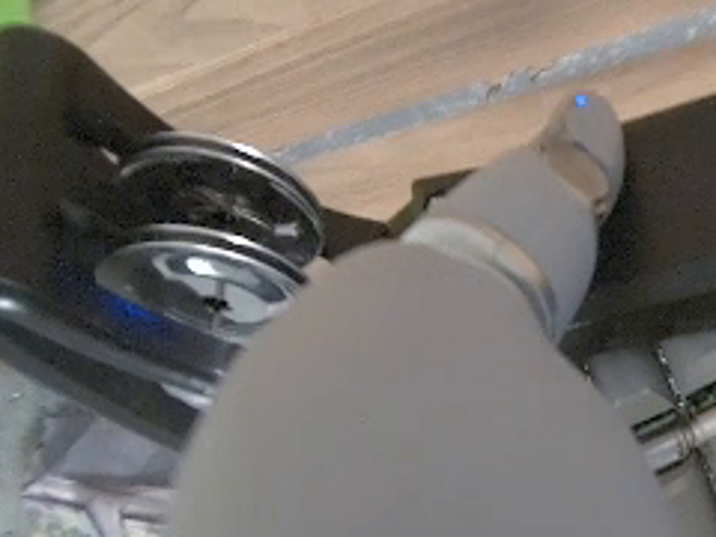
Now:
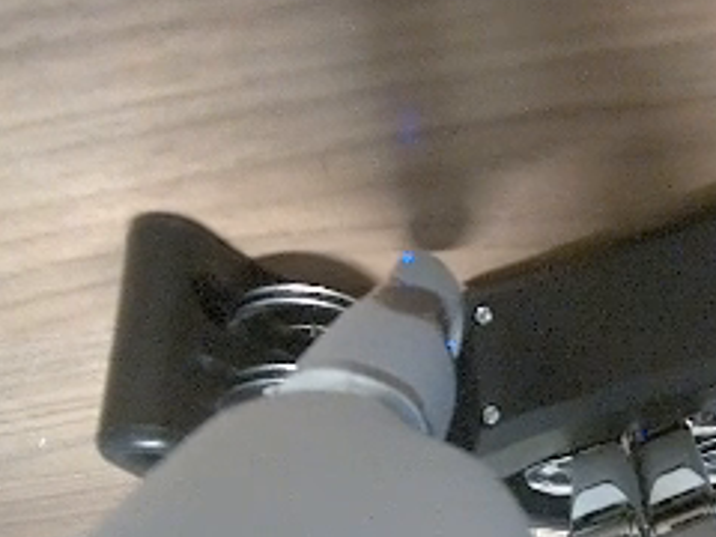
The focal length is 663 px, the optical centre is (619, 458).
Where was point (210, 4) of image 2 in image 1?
out of view
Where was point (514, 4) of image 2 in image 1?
out of view
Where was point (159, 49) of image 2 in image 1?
out of view
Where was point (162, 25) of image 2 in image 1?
out of view
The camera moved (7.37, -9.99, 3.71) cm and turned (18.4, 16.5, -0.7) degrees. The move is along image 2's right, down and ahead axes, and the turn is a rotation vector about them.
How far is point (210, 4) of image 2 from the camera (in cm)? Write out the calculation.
Same point in image 1: out of view, so can't triangulate
Depth by eye ≈ 9.8 cm
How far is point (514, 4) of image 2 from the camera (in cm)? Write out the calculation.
Same point in image 1: out of view, so can't triangulate
Depth by eye ≈ 10.4 cm
